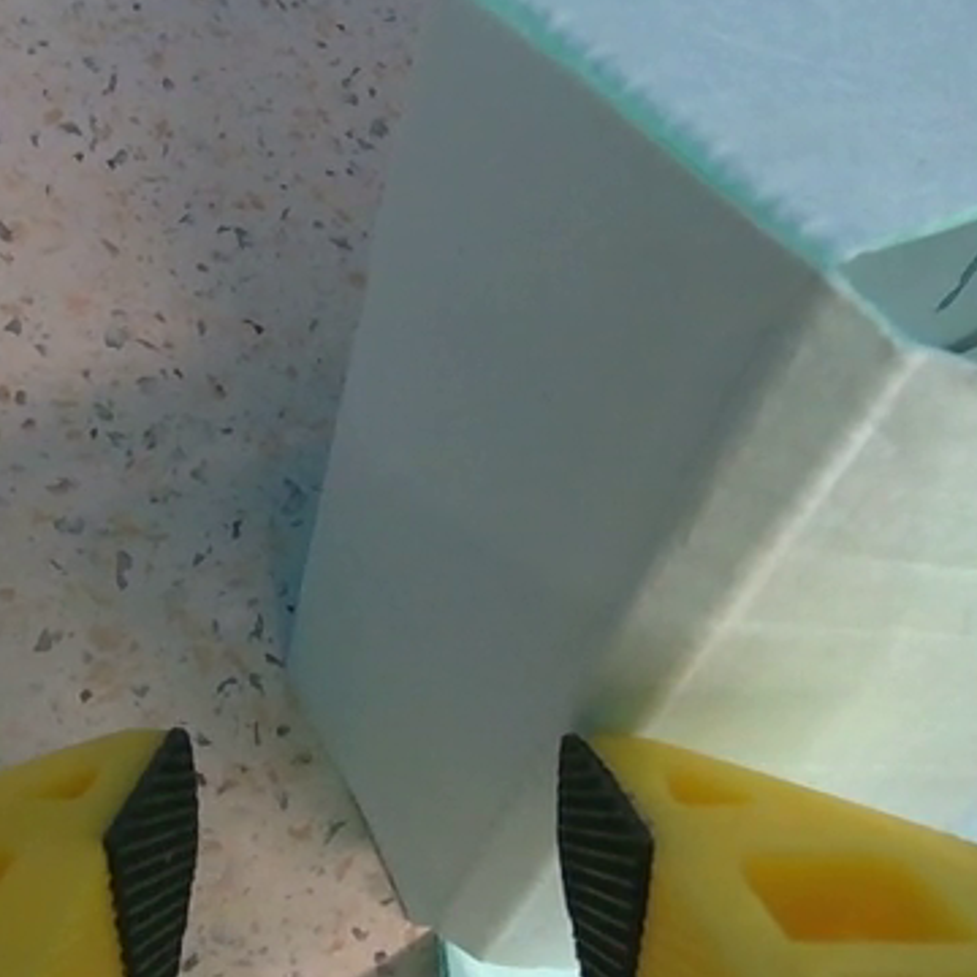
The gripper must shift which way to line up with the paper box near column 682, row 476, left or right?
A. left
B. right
B

